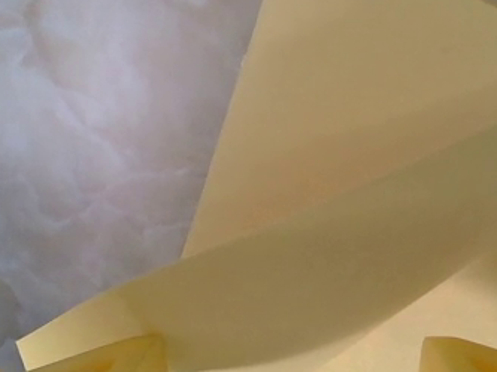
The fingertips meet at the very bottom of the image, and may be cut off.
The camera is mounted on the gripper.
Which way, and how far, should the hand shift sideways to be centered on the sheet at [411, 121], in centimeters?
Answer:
Right 2.0 centimeters
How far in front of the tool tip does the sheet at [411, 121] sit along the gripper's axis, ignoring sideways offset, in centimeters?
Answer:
2.5 centimeters
